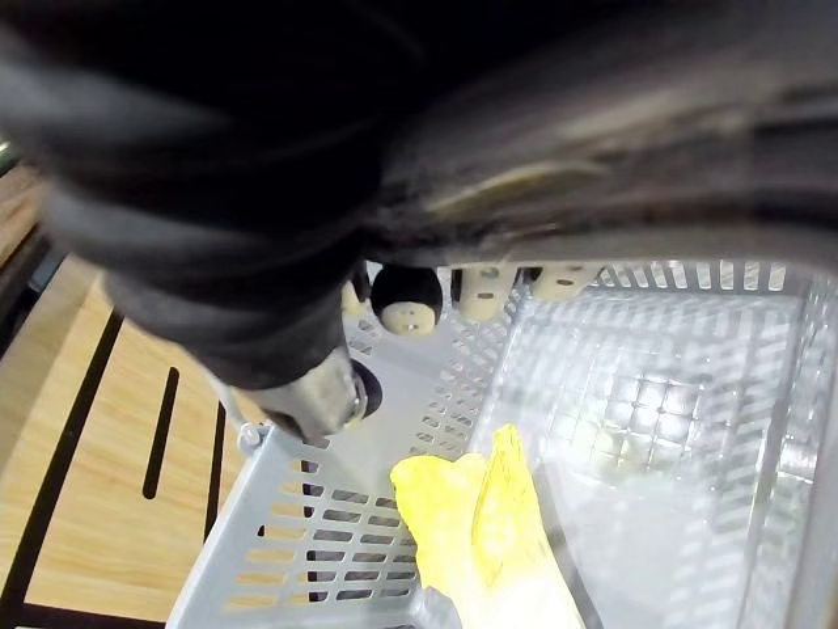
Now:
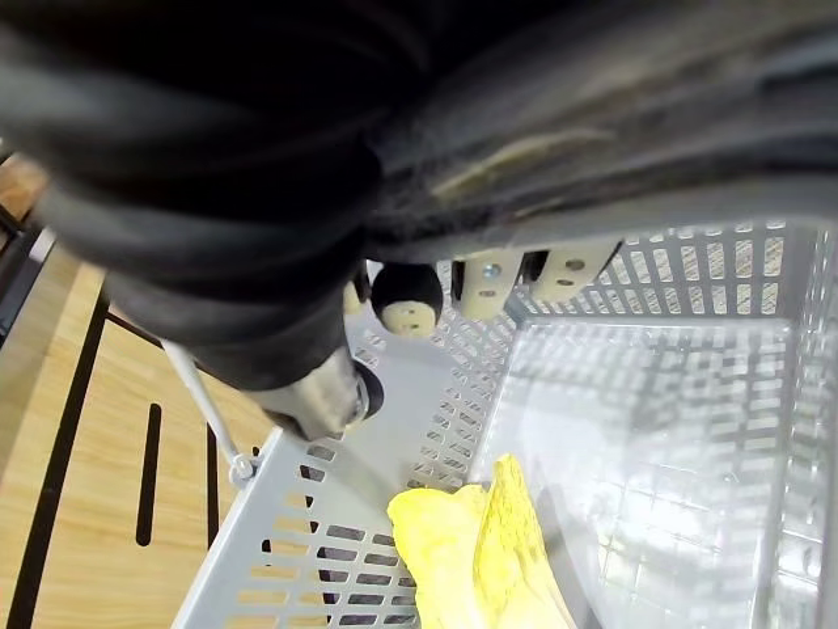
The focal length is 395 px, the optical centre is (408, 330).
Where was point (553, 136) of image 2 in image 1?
moved
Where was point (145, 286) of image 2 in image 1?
on the gripper
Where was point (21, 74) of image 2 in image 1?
on the gripper
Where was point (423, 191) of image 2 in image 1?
on the gripper
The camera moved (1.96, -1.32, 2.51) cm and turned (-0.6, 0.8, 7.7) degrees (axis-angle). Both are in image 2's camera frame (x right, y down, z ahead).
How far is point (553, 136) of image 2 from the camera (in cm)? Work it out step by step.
Same point in image 1: it moved, so can't triangulate
Depth ≈ 5.2 cm
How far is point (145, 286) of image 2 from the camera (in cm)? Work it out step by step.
Same point in image 1: it moves with the camera, so can't triangulate
Depth ≈ 6.0 cm
